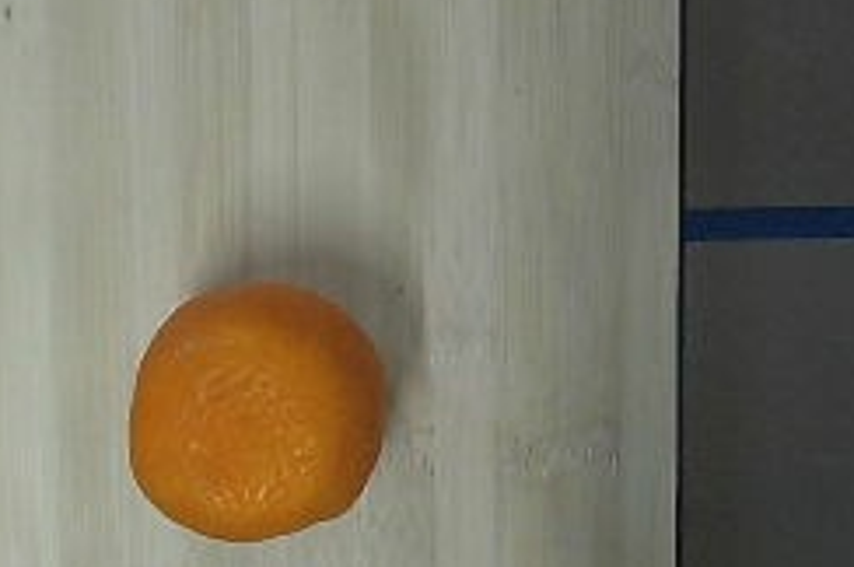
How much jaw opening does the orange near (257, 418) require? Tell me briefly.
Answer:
roughly 6.9 cm
